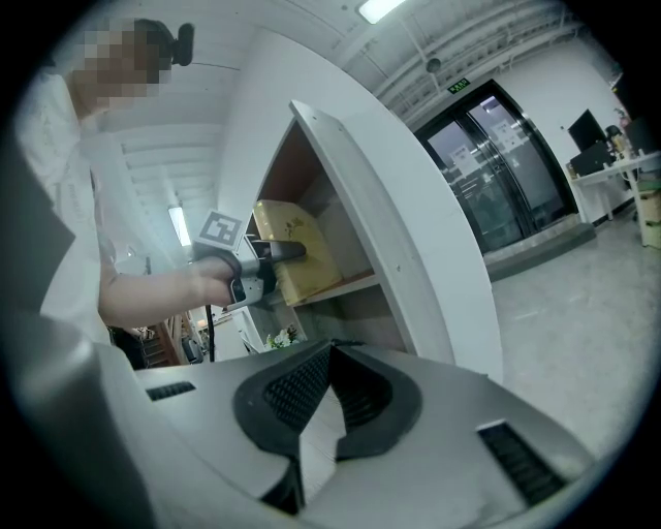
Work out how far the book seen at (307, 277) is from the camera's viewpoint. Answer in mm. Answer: 321 mm
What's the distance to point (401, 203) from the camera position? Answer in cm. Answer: 25.7 cm
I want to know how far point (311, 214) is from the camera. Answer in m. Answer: 0.435 m
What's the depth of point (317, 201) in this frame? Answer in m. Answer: 0.408 m
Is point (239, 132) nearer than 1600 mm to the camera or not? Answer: yes
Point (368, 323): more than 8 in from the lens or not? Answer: yes
